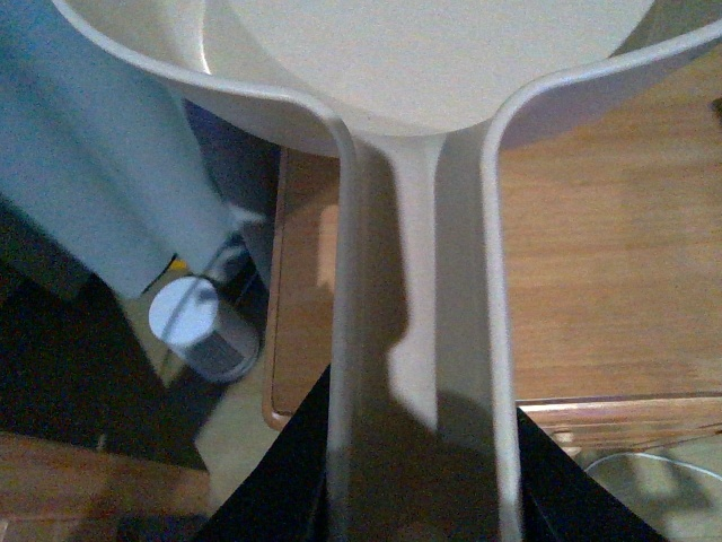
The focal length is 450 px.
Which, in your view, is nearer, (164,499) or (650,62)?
(650,62)

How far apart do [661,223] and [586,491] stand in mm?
329

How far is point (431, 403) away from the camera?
8.7 cm

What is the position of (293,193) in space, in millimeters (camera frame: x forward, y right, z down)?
(357, -52, -65)

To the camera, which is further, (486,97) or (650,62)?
(486,97)

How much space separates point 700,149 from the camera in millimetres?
354

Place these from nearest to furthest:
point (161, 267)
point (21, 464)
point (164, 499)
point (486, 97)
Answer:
point (486, 97) → point (21, 464) → point (164, 499) → point (161, 267)

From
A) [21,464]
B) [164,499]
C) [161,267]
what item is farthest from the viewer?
[161,267]

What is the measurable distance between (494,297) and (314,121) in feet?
0.16

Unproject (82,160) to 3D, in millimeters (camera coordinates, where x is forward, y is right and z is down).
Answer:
(631, -392, -162)

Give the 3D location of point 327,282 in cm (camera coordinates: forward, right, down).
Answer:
(31.8, -2.3, 0.5)

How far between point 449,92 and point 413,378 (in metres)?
0.11

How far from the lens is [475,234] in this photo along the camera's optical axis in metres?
0.08

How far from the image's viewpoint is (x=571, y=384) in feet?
0.91

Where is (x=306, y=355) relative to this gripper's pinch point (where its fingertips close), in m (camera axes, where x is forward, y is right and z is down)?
(0.195, -0.044, 0.031)

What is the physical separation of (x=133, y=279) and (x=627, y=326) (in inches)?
31.90

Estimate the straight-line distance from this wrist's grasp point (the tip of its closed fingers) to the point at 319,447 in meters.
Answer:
0.04

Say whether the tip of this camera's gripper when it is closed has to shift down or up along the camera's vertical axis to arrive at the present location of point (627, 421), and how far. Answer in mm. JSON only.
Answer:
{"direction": "down", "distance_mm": 73}

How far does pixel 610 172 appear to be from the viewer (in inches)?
13.75

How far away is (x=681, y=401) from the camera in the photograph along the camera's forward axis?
10.70 inches

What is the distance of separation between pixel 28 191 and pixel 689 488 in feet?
3.46

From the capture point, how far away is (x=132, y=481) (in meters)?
0.51

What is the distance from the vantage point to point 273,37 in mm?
166

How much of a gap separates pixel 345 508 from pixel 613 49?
0.543 feet

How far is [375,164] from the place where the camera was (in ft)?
0.33

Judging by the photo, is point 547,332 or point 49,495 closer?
point 547,332

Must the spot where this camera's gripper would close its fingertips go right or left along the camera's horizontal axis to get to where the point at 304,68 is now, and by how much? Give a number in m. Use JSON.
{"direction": "left", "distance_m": 0.029}
